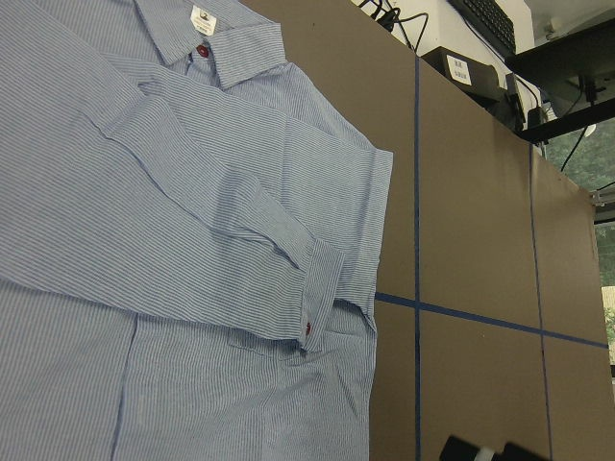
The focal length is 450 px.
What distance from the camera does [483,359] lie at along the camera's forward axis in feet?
2.283

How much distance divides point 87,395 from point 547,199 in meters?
0.993

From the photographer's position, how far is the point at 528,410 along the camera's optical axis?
76.8 cm

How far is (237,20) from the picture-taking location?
0.473m

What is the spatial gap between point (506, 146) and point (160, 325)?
31.00 inches

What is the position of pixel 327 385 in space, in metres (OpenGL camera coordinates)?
(0.020, -0.159, -0.467)

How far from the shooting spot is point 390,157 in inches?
23.44

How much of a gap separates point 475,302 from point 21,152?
2.075 feet

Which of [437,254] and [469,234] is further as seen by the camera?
[469,234]

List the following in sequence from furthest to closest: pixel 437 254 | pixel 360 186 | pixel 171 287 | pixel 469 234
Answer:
pixel 469 234, pixel 437 254, pixel 360 186, pixel 171 287

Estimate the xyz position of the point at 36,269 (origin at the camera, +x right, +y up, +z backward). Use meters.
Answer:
(-0.187, -0.025, -0.306)

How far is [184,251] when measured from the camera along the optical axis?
0.385 m

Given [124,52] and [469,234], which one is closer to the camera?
[124,52]

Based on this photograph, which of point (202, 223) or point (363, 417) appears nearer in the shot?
point (202, 223)

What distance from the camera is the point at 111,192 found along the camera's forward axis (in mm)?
347

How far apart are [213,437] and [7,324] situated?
7.16 inches

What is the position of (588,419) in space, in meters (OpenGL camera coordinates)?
(0.599, -0.398, -0.948)

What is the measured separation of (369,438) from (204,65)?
430mm

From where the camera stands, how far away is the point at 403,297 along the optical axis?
58.6cm

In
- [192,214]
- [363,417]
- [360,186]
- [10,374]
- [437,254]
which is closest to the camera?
[10,374]

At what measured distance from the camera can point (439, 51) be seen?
0.865 meters

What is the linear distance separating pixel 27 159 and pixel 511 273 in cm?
76.7

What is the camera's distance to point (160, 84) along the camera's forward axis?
0.396 m
